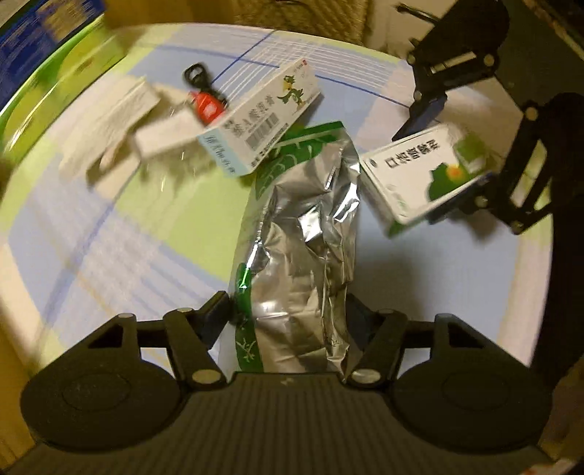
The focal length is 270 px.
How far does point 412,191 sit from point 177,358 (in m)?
0.157

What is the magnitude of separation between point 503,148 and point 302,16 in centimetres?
68.1

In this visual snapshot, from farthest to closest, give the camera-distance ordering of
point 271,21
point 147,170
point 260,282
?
1. point 271,21
2. point 147,170
3. point 260,282

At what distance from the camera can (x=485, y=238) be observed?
0.177 metres

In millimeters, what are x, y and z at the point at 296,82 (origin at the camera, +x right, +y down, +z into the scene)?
(7, -120, 196)

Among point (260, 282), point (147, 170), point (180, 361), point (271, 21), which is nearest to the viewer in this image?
point (180, 361)

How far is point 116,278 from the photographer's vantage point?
19.4cm

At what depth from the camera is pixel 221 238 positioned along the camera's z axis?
20.0 centimetres

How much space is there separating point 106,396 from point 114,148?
0.703 feet

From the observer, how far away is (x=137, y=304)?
0.185m

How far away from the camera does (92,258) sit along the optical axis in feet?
0.667

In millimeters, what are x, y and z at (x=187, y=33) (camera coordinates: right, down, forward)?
(-162, -321, 332)

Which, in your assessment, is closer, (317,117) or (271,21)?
(317,117)

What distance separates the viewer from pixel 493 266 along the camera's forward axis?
0.553 feet

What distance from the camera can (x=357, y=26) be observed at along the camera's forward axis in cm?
55.8

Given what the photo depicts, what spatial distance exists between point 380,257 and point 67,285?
10.96 inches

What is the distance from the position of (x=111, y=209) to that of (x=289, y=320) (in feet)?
0.676

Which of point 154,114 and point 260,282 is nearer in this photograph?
point 260,282

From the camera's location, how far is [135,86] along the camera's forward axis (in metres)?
0.206

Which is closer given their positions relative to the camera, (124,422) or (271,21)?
(124,422)

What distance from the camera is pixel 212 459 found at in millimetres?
34

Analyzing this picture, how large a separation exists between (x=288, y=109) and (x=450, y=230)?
0.507 ft

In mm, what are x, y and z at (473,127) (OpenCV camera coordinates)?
(190, -106, 216)
